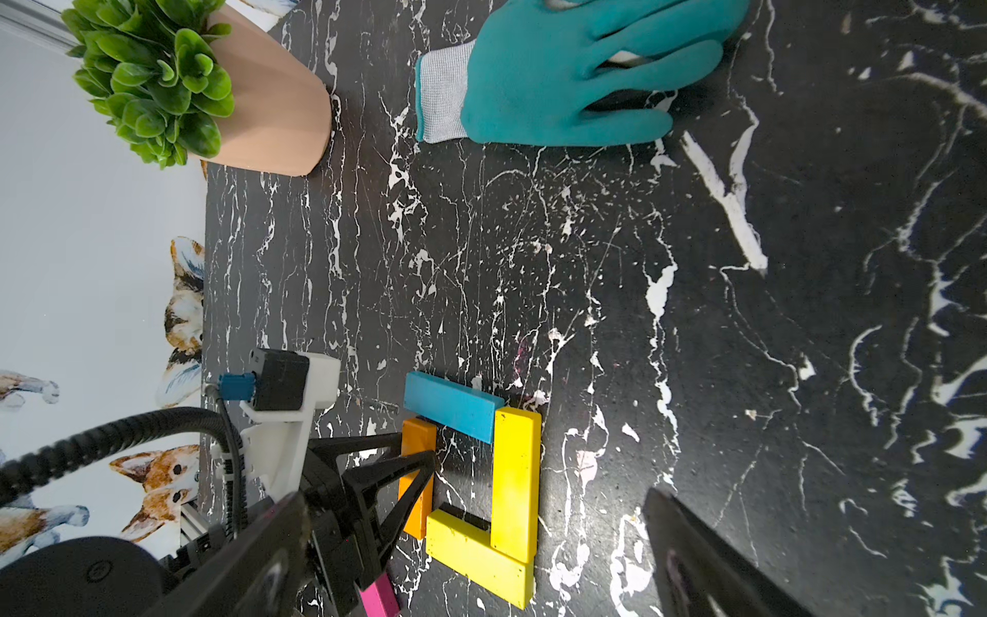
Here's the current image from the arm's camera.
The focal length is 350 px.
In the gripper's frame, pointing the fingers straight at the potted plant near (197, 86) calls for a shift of 20.9 centimeters to the left and 11.3 centimeters up.
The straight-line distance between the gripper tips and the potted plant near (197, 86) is 33.1 centimeters.
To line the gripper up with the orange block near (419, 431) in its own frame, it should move 5.1 centimeters to the left and 12.2 centimeters down.
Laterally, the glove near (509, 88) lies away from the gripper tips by 1.8 centimeters to the right.
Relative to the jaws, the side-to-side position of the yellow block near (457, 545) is 1.8 centimeters to the left.
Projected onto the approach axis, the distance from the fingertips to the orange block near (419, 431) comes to 15.3 centimeters.
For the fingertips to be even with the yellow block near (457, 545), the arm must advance 10.0 centimeters.
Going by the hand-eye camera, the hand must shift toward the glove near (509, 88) up.
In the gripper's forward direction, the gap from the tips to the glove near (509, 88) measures 21.1 centimeters.
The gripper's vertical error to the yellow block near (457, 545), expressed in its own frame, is 17.9 centimeters down.
